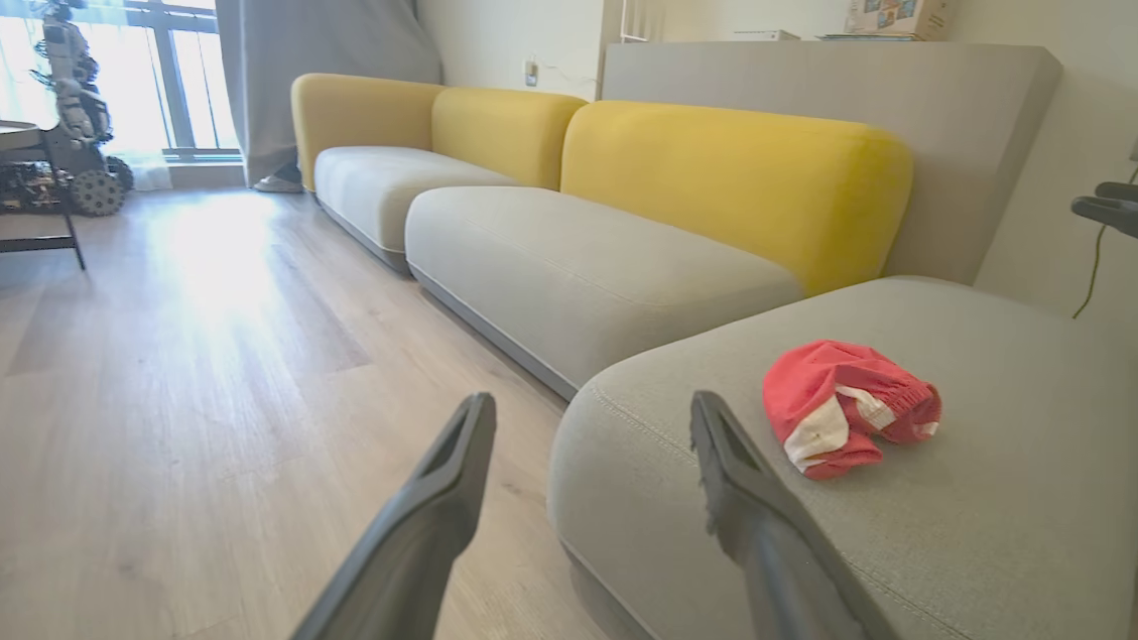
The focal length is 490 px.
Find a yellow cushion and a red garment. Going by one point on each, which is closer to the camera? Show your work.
Yellow cushion: at (785, 184), depth ≈ 115.9 cm
Red garment: at (844, 396), depth ≈ 43.1 cm
Depths: 43.1 < 115.9
Closer: red garment
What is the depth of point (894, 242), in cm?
124.7
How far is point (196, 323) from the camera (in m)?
1.292
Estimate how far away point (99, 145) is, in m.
2.070
